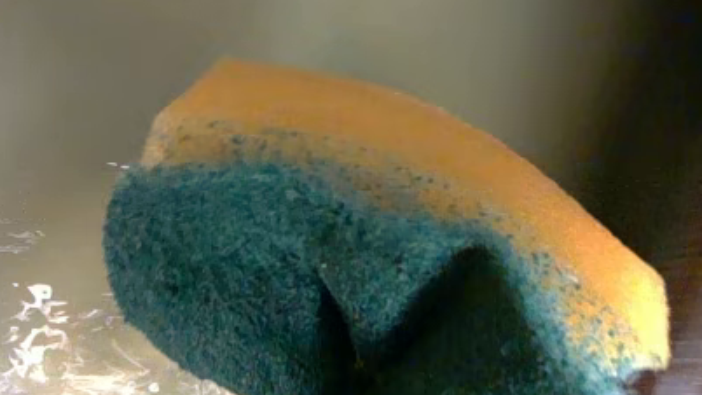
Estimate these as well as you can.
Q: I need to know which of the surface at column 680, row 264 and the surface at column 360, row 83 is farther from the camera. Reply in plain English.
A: That would be the surface at column 680, row 264.
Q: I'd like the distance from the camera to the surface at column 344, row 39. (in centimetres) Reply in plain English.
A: Maybe 13.4 centimetres.
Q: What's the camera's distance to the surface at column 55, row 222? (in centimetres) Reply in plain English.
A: Looks like 14.5 centimetres.
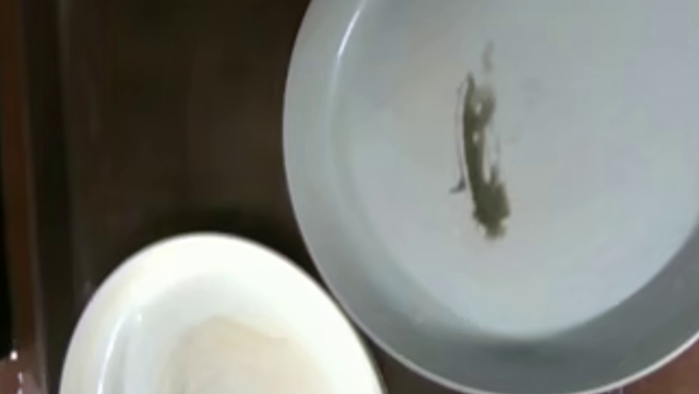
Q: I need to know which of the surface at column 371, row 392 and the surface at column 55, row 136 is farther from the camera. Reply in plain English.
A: That would be the surface at column 55, row 136.
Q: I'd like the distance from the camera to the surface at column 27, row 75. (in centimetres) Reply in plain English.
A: Maybe 40.0 centimetres.
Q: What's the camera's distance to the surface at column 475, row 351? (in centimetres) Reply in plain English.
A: Looks like 28.2 centimetres.
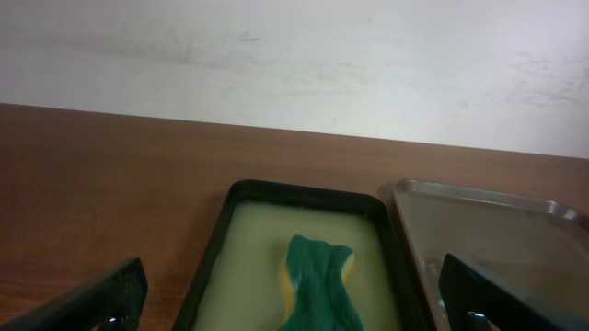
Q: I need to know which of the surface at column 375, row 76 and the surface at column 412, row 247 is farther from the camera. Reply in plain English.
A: That would be the surface at column 375, row 76.
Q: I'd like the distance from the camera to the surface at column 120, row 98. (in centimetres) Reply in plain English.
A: Maybe 58.8 centimetres.
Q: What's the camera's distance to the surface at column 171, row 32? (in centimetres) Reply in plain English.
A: Looks like 53.4 centimetres.
